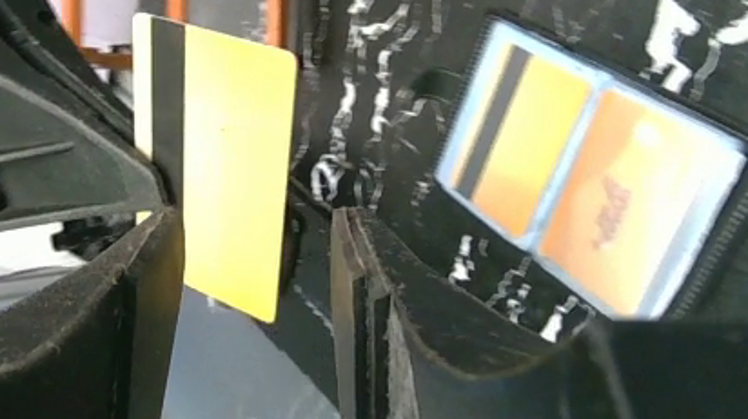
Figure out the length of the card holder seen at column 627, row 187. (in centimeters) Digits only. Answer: 14.5
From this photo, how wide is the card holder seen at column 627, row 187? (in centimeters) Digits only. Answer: 9.8
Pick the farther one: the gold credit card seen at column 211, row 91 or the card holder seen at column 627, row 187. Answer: card holder
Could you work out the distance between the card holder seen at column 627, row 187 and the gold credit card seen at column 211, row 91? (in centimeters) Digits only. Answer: 20.1
